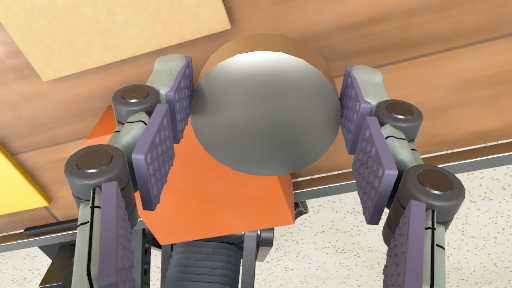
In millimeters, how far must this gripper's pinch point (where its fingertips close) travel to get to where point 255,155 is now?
27

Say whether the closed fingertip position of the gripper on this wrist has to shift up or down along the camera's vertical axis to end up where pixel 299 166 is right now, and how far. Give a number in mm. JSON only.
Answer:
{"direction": "down", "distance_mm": 23}

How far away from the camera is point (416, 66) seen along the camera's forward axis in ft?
0.93

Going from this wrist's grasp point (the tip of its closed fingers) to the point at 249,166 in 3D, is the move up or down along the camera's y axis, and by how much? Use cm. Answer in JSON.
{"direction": "down", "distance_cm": 2.3}

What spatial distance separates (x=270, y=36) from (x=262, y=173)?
5.9 centimetres

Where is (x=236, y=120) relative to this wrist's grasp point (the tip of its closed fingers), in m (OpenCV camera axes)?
(-0.011, 0.004, 0.009)

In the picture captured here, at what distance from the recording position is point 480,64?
11.06 inches

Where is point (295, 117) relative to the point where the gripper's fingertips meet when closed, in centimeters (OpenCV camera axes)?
(1.2, 0.3, 0.7)

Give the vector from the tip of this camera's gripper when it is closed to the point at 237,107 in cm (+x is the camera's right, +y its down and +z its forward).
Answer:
(-1.1, 0.0, 0.5)

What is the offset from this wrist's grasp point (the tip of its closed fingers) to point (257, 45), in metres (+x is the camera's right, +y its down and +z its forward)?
(-0.003, -0.022, -0.003)

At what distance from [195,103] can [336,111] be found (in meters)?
0.05

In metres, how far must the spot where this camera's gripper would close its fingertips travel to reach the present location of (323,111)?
0.02

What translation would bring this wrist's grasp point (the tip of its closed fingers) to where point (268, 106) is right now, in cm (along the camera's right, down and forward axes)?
(0.1, -0.1, 0.4)

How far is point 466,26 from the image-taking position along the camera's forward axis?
26.4cm

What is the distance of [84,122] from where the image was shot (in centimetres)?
33.2

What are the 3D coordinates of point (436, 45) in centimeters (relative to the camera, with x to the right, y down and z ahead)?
(13.1, -7.1, 27.4)

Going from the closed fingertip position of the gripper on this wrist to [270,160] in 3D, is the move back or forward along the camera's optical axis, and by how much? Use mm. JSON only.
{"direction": "forward", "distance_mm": 21}

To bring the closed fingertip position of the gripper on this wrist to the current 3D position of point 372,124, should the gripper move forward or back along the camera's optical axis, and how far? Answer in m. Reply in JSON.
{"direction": "back", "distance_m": 0.025}

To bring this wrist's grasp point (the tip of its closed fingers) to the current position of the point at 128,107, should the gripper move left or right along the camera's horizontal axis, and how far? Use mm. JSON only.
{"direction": "left", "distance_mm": 42}

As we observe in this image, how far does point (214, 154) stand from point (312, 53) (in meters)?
0.06
